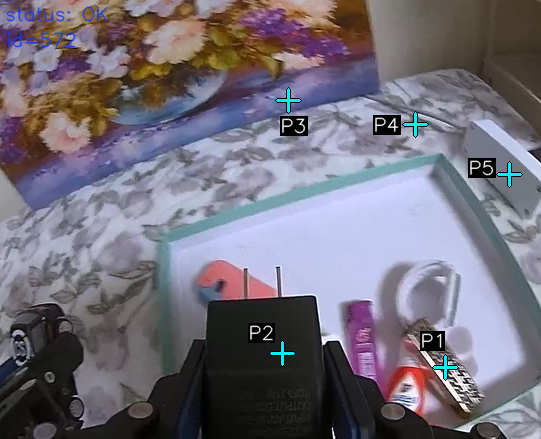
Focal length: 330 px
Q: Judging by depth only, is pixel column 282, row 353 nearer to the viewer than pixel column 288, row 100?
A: Yes.
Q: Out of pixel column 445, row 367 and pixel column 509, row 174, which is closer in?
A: Pixel column 445, row 367.
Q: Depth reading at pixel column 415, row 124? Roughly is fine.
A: 38 cm.
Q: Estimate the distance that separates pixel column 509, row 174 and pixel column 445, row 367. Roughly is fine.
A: 21 cm.
